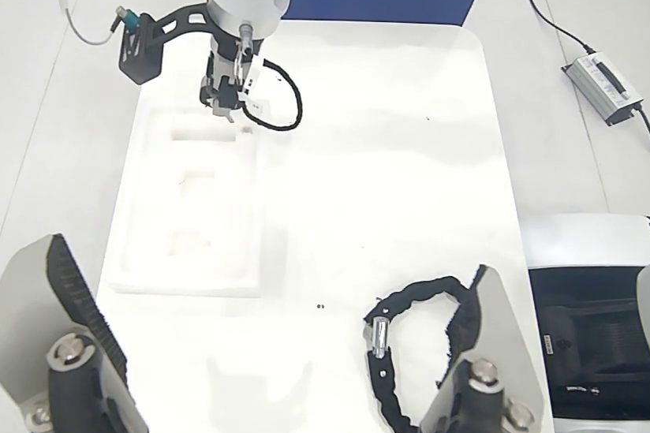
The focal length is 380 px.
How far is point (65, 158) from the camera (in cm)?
127.2
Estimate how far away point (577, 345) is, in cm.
79.6
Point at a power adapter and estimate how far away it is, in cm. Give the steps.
Position in the image: (595, 76)
Edges: (581, 57), (630, 117)
Apparent size = √((630 - 581)² + (117 - 57)²) = 77 px
Physical size ≈ 28.5 cm
Depth = focal length · physical size / apparent size = 380 · 28.5 / 77 = 140.6 cm
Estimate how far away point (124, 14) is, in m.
0.382
